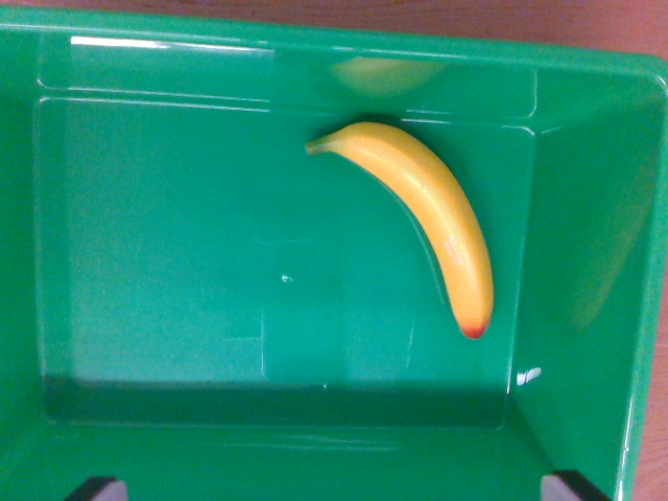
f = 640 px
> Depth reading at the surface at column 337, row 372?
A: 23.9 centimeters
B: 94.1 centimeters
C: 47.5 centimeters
C
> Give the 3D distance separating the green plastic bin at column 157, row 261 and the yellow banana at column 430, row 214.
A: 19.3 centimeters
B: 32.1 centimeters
A
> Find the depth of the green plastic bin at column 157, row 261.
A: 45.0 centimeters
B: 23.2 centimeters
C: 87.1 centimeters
A
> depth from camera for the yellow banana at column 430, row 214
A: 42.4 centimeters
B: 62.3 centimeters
A
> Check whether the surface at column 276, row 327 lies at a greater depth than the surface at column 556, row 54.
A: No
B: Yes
B
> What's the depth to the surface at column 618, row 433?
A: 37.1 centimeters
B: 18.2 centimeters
A
